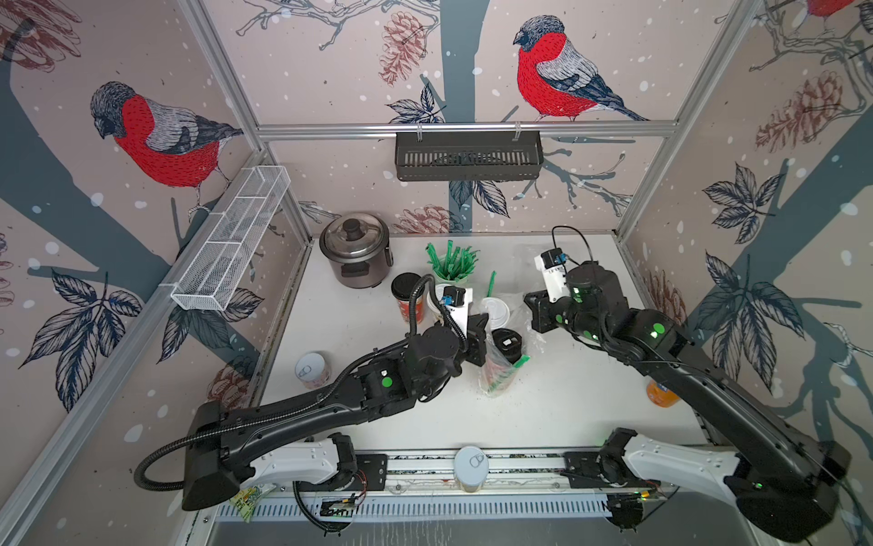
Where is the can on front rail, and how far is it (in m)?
(470, 463), 0.712 m
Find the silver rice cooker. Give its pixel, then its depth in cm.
(357, 251), 93.9 cm
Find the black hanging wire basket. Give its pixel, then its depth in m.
(474, 155), 1.081 m
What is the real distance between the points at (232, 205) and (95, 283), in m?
0.320
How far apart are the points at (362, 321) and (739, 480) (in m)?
0.873
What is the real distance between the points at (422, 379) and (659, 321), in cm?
35.5
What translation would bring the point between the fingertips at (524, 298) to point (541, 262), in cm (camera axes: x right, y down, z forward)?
1.0, -7.6, -8.9
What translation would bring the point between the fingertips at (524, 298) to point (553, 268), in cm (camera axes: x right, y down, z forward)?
2.4, -6.5, -11.6
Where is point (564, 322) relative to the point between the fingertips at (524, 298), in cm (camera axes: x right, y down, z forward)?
3.8, 2.6, -13.3
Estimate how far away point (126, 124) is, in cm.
59.8
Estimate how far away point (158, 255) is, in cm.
66.5
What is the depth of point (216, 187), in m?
0.851
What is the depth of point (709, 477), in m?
0.490
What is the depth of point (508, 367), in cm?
66.5
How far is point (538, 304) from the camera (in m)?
0.587
